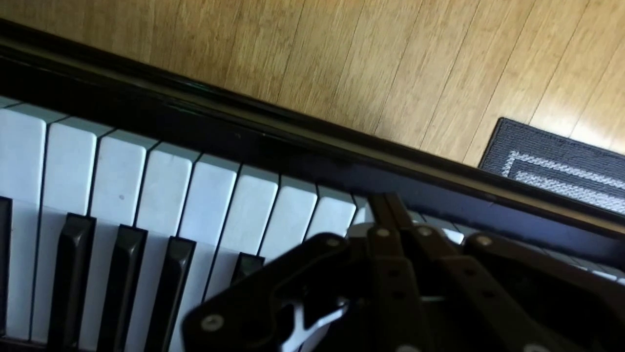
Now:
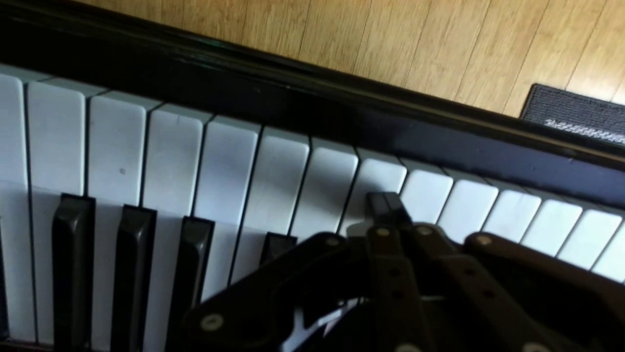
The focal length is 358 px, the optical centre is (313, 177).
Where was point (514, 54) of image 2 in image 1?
[484, 89]
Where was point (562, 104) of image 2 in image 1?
[526, 137]
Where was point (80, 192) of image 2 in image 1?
[83, 213]
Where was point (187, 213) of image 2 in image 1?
[173, 234]
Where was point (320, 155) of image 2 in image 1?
[286, 193]
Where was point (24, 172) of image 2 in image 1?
[37, 194]
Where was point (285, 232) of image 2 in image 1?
[255, 253]
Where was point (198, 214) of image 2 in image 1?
[183, 235]
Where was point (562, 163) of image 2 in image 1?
[484, 205]
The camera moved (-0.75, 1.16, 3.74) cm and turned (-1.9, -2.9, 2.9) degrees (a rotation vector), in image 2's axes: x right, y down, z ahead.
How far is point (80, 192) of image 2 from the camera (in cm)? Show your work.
Same point in image 1: (83, 213)
Lens distortion: small
Without the rotation = (83, 213) rotated by (1.9, 2.9, -2.9) degrees = (110, 211)
Disparity in x = 110 - 80 = 30 px
Pixels from centre = 110 - 313 = -203 px
Depth = (focal length * move right - pixels from centre * move ahead) / disparity = (358 * (-0.75) - (-203) * 3.74) / 30 = (-268.5 - (-759.22)) / 30 = 490.72 / 30 = 16.4 cm
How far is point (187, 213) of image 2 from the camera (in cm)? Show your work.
Same point in image 1: (173, 234)
Lens distortion: small
Without the rotation = (173, 234) rotated by (1.9, 2.9, -2.9) degrees = (197, 227)
Disparity in y = 227 - 213 = 14 px
Pixels from centre = 227 - 177 = 50 px
Depth = (focal length * move down - pixels from centre * move ahead) / disparity = (358 * 1.16 - 50 * 3.74) / 14 = (415.28 - 187) / 14 = 228.28 / 14 = 16.3 cm
